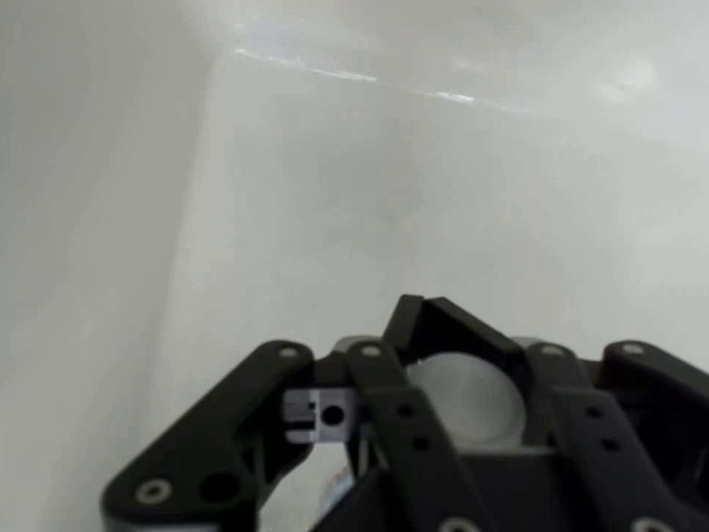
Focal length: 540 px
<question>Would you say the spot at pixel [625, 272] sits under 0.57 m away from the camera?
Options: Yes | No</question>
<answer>Yes</answer>
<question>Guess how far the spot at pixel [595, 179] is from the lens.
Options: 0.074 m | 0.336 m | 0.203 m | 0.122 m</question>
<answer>0.336 m</answer>
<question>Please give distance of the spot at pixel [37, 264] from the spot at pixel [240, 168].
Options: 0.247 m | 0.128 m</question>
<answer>0.128 m</answer>
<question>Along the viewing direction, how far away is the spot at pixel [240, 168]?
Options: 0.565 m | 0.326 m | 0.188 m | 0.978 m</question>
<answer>0.326 m</answer>
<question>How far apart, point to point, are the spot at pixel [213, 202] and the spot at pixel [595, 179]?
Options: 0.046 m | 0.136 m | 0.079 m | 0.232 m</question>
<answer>0.232 m</answer>
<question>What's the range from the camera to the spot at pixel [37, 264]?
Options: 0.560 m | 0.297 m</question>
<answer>0.297 m</answer>
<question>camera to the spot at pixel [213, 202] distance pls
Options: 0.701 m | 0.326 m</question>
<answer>0.326 m</answer>
